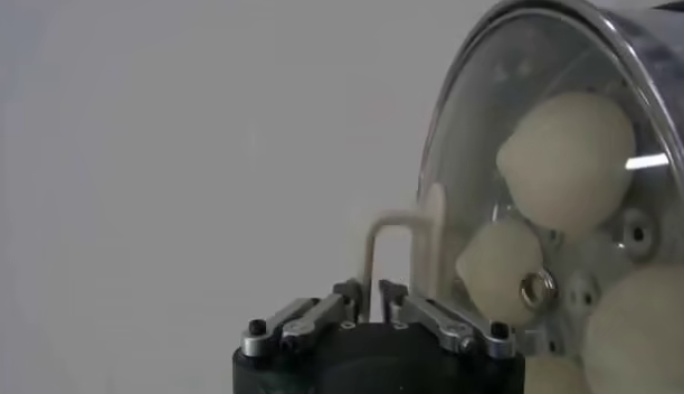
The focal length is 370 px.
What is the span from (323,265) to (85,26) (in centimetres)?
49.3

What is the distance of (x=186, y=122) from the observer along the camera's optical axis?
1.783 ft

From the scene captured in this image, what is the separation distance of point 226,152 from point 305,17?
9.10 inches

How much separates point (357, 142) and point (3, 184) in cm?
51.5

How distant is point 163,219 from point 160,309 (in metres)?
0.13

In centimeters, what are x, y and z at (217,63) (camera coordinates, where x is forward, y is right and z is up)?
(54.4, -18.3, 19.6)

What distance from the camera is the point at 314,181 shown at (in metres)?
0.54

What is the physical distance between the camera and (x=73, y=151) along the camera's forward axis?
539 mm

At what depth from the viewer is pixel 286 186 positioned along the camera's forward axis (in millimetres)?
541

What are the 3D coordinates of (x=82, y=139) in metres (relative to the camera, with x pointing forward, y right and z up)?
(0.539, -0.379, 0.084)

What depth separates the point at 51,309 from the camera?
536 millimetres

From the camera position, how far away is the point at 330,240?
1.784 feet

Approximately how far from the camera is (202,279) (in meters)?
0.54

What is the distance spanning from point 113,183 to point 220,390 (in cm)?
34.2

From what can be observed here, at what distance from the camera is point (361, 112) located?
54.9cm

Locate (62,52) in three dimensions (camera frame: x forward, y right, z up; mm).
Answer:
(539, -407, 210)

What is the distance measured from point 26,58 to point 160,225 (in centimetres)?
30.6

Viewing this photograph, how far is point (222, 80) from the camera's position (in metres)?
0.54
